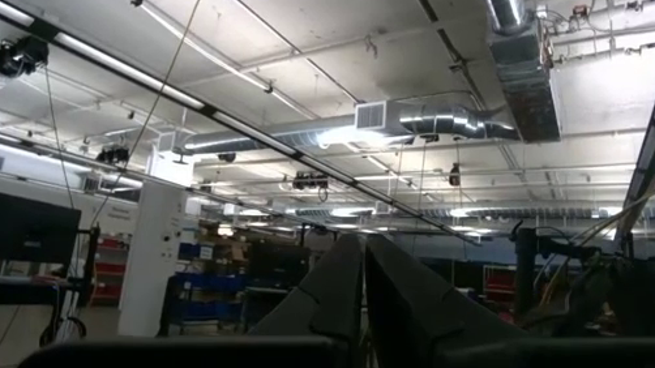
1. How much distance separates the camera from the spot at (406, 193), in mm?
Maybe 5074mm.
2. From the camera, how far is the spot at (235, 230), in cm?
513.6cm from the camera.
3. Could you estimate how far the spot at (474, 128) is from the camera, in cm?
I'd say 336.6cm.
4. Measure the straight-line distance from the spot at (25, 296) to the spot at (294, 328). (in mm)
They're about 2854mm apart.
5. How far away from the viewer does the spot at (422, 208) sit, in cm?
Roughly 504.4cm.
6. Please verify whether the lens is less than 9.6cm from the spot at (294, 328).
yes
